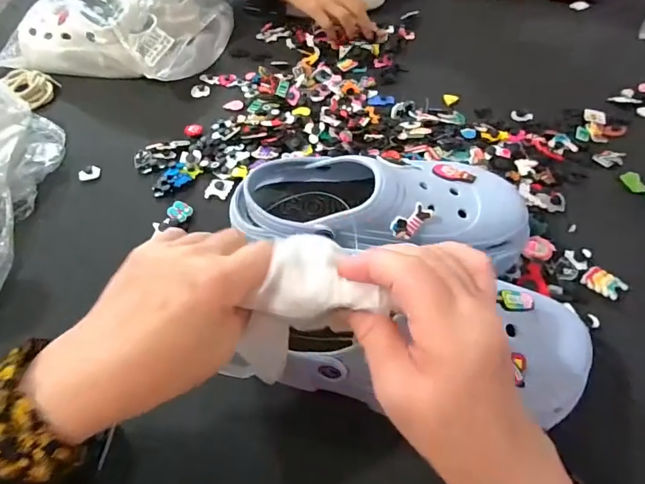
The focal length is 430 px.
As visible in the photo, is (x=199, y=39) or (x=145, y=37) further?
(x=199, y=39)

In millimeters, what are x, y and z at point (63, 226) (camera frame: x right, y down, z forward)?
(-307, -18, 477)

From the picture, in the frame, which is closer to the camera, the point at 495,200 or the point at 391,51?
the point at 495,200

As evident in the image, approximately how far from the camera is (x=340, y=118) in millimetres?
586

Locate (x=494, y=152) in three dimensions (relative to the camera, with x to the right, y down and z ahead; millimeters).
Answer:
(206, -112, 548)

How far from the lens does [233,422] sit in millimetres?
444

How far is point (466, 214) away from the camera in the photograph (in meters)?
0.374

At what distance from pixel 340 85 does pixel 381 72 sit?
0.087 metres

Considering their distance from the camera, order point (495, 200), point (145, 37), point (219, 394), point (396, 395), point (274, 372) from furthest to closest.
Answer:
1. point (145, 37)
2. point (219, 394)
3. point (495, 200)
4. point (274, 372)
5. point (396, 395)

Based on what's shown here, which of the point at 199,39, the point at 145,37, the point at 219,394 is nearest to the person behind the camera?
the point at 219,394

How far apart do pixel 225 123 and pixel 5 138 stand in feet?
0.914

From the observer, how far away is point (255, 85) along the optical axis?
2.076ft

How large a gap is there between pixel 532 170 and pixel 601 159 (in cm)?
9.4

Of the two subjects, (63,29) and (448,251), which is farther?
(63,29)

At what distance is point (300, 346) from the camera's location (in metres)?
0.310

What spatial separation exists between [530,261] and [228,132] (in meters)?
0.385

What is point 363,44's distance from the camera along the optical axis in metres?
0.685

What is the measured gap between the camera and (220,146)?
0.547 m

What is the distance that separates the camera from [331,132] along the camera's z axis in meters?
0.569

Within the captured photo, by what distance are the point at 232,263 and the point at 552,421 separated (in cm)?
24.9

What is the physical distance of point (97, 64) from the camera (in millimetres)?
616

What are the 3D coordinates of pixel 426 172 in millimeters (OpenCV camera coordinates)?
(90, -64, 394)

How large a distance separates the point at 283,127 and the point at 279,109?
0.039 m
